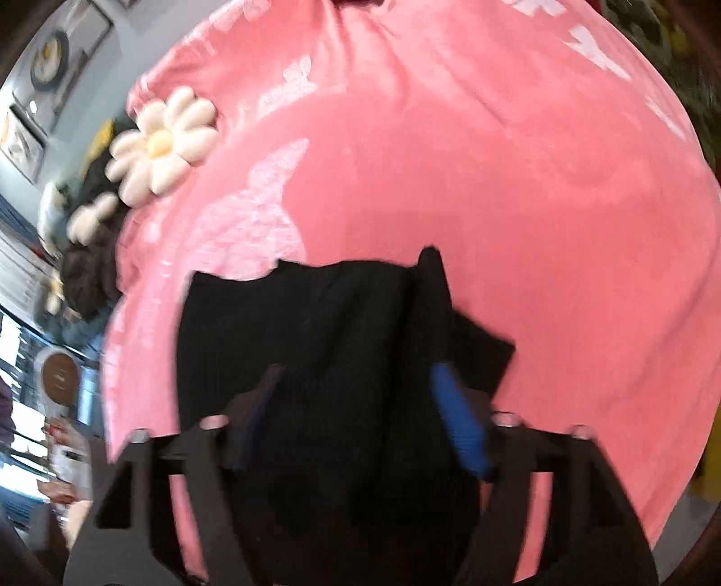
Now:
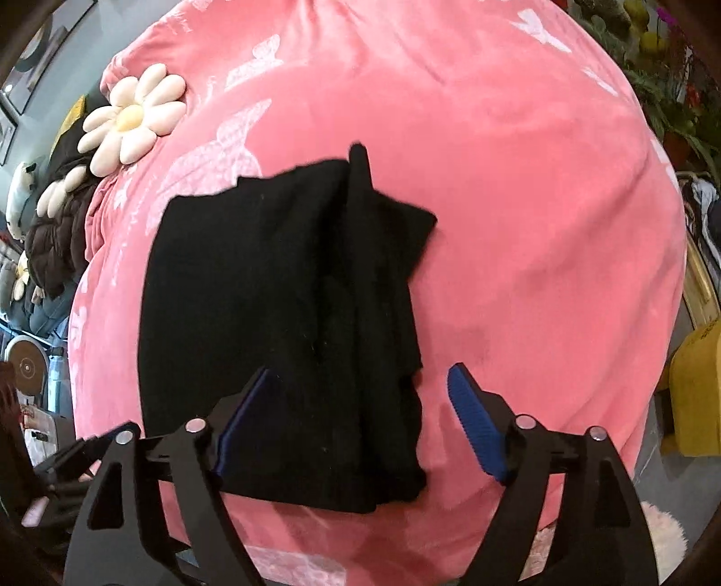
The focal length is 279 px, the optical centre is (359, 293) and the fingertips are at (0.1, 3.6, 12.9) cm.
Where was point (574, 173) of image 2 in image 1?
[660, 260]
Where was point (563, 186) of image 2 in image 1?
[651, 279]
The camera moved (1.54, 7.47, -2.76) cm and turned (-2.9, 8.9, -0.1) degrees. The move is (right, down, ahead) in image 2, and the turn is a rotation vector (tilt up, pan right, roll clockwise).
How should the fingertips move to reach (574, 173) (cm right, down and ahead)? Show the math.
Match in image 1: (660, 260)
Lens distortion: too large to triangulate
Depth ≈ 16.9 cm
Right of the camera ≈ 18.6 cm
Down from the camera ≈ -10.3 cm
From the fingertips = (right, down, depth) − fingertips = (18.6, -10.3, 16.9) − (0.1, 3.6, 12.9) = (18.5, -13.9, 4.0) cm
If I closed now, would that point be between the fingertips? no
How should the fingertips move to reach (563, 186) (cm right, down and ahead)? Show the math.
Match in image 1: (651, 279)
Lens distortion: too large to triangulate
Depth ≈ 17.2 cm
Right of the camera ≈ 17.0 cm
Down from the camera ≈ -8.9 cm
From the fingertips = (right, down, depth) − fingertips = (17.0, -8.9, 17.2) − (0.1, 3.6, 12.9) = (16.9, -12.5, 4.3) cm
If I closed now, would that point be between the fingertips? no
